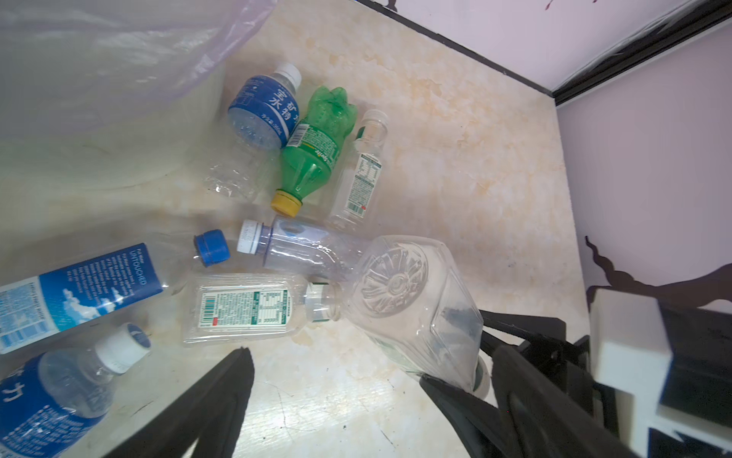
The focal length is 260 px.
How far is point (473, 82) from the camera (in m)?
0.536
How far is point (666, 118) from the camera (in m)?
0.549
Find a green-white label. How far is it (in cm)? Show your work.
Location: (309, 139)
Endpoints: (293, 132), (337, 157)
Span in pixels = √((337 - 293)² + (157 - 132)²) = 51 px
Real span ≈ 5.5 cm
Distance from the camera = focal length · real span / span in pixels = 260 · 5.5 / 51 = 28.0 cm
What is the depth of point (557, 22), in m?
0.542
